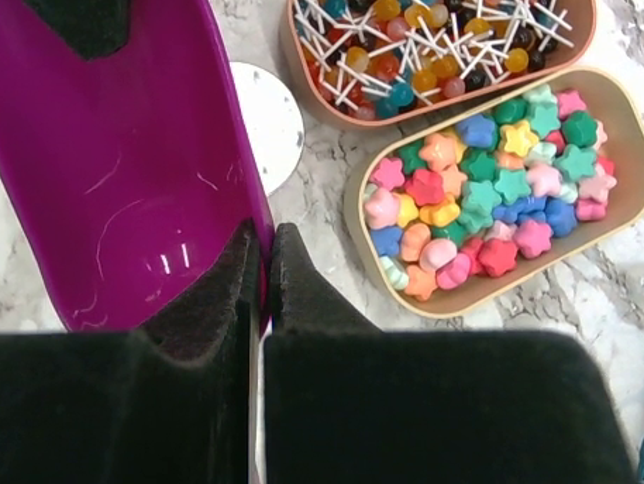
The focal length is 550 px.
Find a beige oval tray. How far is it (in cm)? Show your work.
Position in the image: (627, 147)
Opposite edges: (362, 260), (641, 121)
Size in the image = sqrt((641 - 362)^2 + (260 - 121)^2) = 312 px
True size ≈ 19.4 cm
Depth = focal length * true size / size in the image = 550 * 19.4 / 312 = 34.2 cm
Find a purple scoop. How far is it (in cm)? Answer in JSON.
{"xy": [120, 151], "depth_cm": 13.9}
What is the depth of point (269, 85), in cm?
33.0
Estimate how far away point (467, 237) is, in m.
0.343
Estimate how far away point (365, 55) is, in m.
0.320
